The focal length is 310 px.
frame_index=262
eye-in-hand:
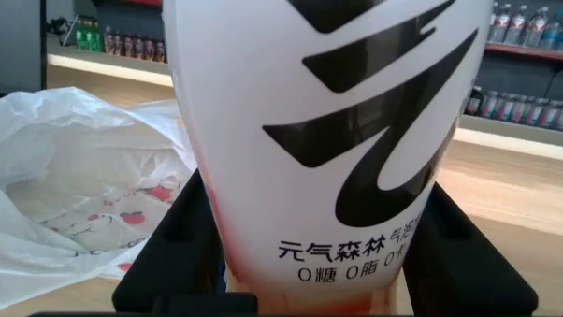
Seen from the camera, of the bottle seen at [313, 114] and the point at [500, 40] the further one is the point at [500, 40].
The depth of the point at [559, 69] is 1606 mm.
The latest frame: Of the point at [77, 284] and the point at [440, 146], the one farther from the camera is the point at [77, 284].
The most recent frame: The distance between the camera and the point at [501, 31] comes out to 1639 mm.
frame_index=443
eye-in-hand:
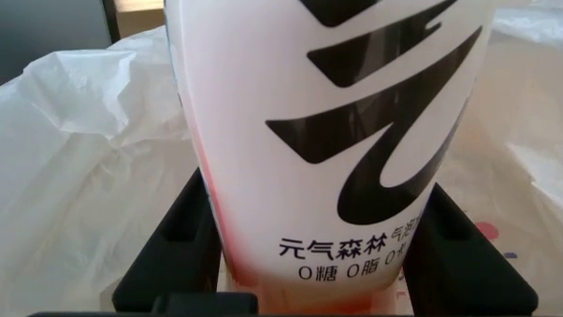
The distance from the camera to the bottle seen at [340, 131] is 53 mm.
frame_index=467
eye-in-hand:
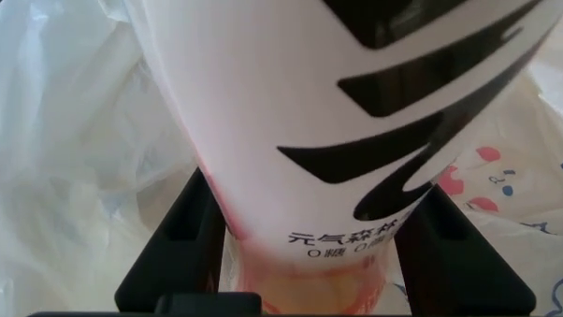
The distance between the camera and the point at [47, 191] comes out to 100 mm.
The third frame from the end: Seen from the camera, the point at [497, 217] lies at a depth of 539 mm.
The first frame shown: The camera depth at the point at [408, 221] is 72 mm.
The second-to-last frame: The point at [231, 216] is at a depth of 70 mm.
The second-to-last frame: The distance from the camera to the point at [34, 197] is 107 mm.
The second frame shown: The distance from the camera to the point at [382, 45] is 48 mm.
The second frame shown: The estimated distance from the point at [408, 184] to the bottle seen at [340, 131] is 21 mm.
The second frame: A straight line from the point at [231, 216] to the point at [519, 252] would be 194 mm long.
